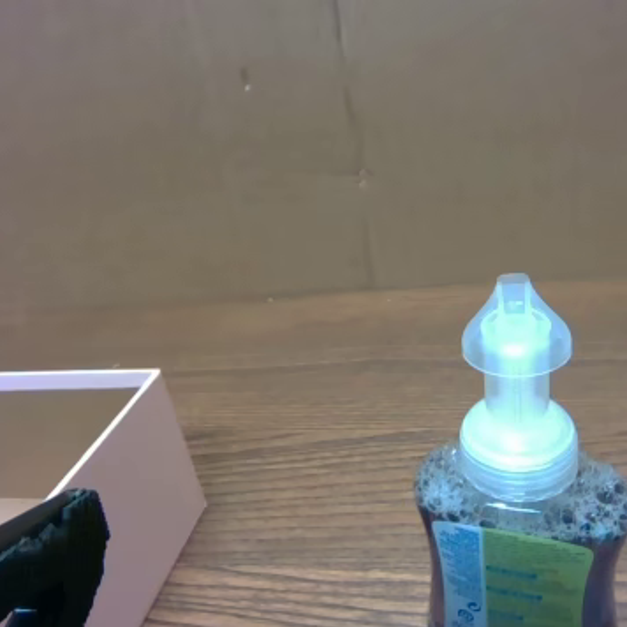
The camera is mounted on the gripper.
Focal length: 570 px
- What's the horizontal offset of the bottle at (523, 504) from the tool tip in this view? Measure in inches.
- Right: 2.0 inches
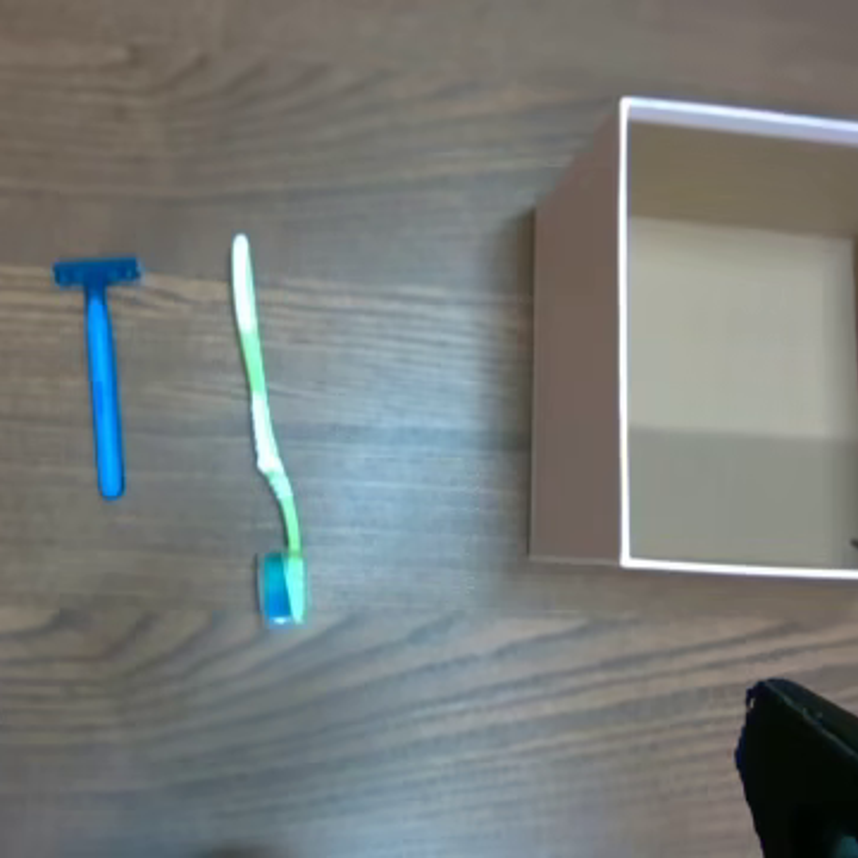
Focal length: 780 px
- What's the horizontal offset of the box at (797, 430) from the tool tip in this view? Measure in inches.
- Right: 9.0 inches
